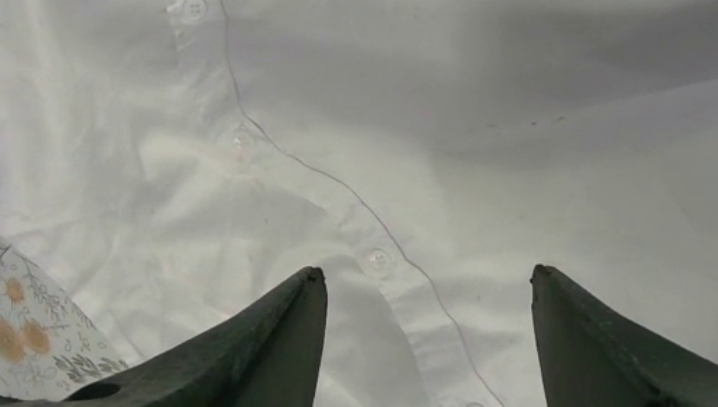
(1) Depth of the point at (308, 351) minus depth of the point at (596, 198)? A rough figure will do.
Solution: About -12cm.
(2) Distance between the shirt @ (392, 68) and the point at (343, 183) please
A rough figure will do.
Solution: About 6cm.
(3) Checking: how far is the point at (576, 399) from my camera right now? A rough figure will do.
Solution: About 10cm.
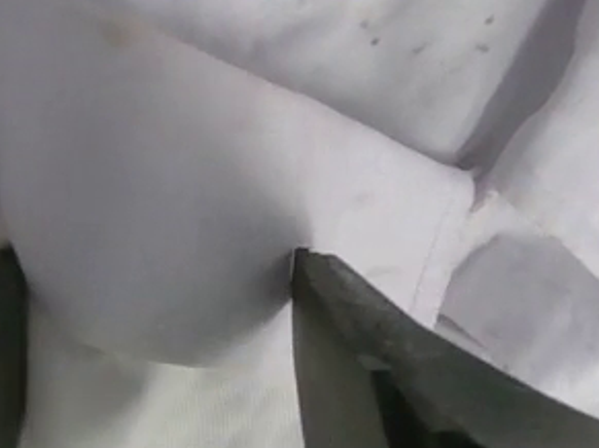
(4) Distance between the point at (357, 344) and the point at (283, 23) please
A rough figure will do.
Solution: About 8cm.
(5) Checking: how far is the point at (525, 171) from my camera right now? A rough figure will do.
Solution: About 19cm.
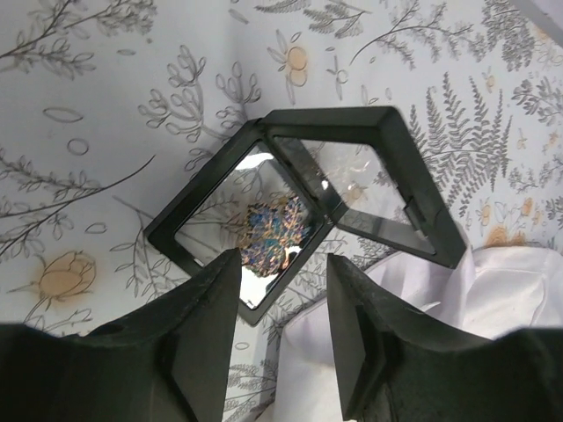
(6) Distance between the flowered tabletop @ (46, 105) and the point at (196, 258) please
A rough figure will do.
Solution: About 8cm.
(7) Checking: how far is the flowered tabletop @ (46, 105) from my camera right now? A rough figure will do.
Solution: About 13cm.
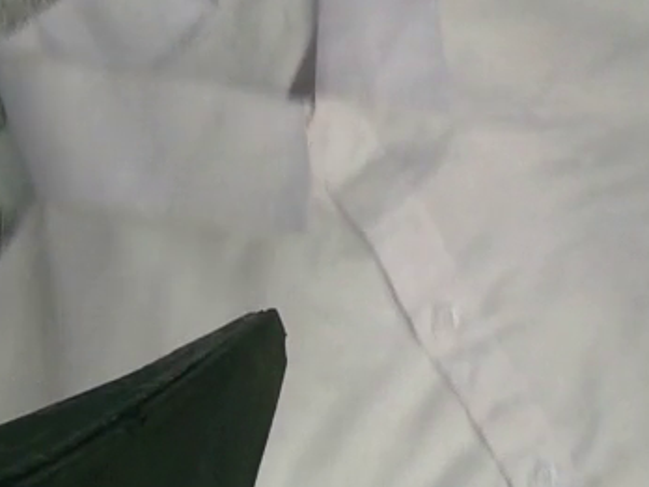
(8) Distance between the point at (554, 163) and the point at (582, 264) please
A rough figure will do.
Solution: About 5cm.
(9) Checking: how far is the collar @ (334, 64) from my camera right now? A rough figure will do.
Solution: About 32cm.
